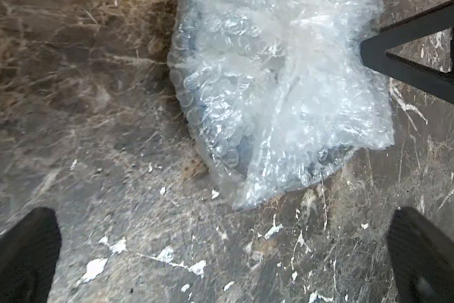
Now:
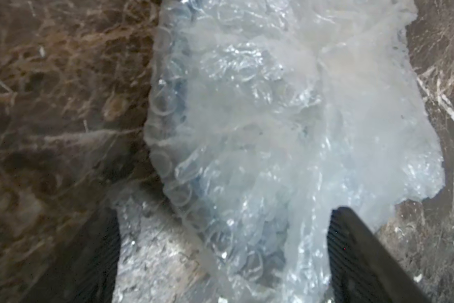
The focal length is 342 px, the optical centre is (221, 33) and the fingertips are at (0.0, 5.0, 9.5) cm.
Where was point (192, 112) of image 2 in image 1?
[197, 51]
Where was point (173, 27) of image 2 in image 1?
out of view
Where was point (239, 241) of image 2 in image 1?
[222, 139]
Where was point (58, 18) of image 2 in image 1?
out of view
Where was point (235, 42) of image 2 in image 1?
[228, 9]
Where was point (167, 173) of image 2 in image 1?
[178, 84]
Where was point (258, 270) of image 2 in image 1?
[234, 161]
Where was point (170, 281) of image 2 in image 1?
[181, 168]
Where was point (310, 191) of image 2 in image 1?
[271, 111]
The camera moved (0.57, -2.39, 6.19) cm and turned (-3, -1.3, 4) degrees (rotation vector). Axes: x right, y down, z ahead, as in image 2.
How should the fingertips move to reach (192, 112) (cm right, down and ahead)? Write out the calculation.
Same point in image 1: (197, 51)
Lens distortion: small
Without the rotation = (197, 51) rotated by (3, 1.3, -4) degrees = (205, 34)
Parallax in y = 34 - 112 = -78 px
Pixels from centre = 34 - 33 = 1 px
Depth = (focal length * move down - pixels from centre * move ahead) / parallax = (342 * (-2.39) - 1 * 6.19) / (-78) = (-817.38 - 6.19) / (-78) = -823.57 / (-78) = 10.6 cm
Right of the camera = (x - centre x) * depth / focal length = (192 - 221) * 10.6 / 342 = -0.9 cm
Down from the camera = (y - centre y) * depth / focal length = (112 - 33) * 10.6 / 342 = 2.4 cm
Offset = (right, down, depth) - fingertips = (-0.9, 2.4, 10.6) - (0.0, 5.0, 9.5) = (-0.9, -2.6, 1.1) cm
If I closed now, would that point be between the fingertips? no
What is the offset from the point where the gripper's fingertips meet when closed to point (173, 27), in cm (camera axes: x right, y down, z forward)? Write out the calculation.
Same point in image 1: out of view, so can't triangulate
Depth by eye ≈ 10.6 cm
Right of the camera = (x - centre x) * depth / focal length = (173 - 221) * 10.6 / 342 = -1.5 cm
Down from the camera = (y - centre y) * depth / focal length = (27 - 33) * 10.6 / 342 = -0.2 cm
Offset = (right, down, depth) - fingertips = (-1.5, -0.2, 10.6) - (0.0, 5.0, 9.5) = (-1.5, -5.2, 1.1) cm
If I closed now, would that point be between the fingertips? no
